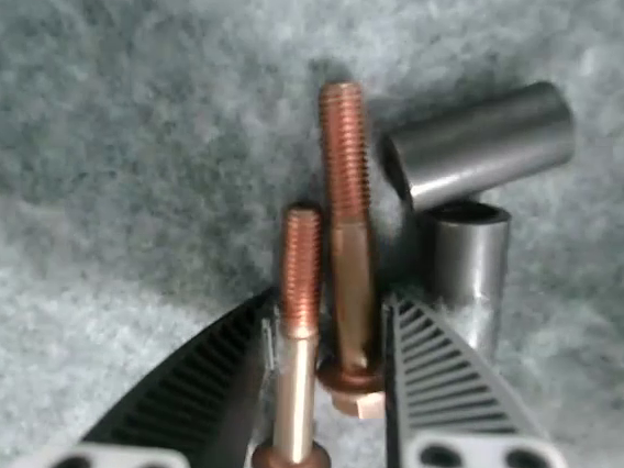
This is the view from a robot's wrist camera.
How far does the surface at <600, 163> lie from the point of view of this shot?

4.6 inches

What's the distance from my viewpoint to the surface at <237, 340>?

4.2 inches

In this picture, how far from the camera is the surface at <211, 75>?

4.1 inches

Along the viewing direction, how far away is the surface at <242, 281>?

4.6 inches

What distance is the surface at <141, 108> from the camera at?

4.1 inches

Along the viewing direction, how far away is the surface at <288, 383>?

4.5 inches

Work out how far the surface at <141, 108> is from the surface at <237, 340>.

2.1 inches

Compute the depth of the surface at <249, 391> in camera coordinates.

4.3 inches

